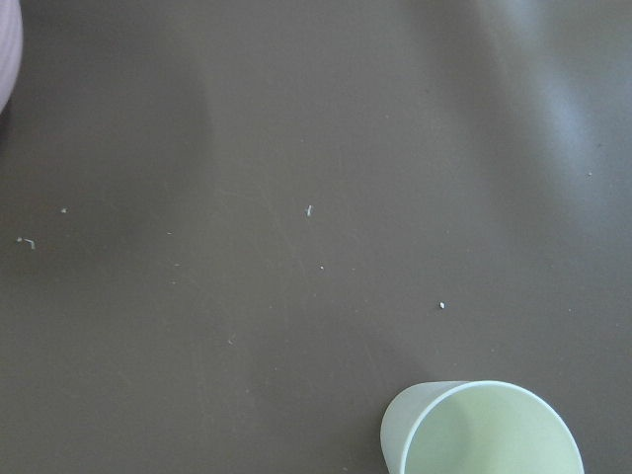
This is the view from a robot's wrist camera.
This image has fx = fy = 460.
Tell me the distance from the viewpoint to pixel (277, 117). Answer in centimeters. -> 30.1 cm
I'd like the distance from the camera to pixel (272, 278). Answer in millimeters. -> 279 mm
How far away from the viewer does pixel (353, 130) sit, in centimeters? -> 30.4 cm
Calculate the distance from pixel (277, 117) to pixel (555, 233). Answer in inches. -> 7.8 in
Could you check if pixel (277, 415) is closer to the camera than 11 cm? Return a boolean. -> false
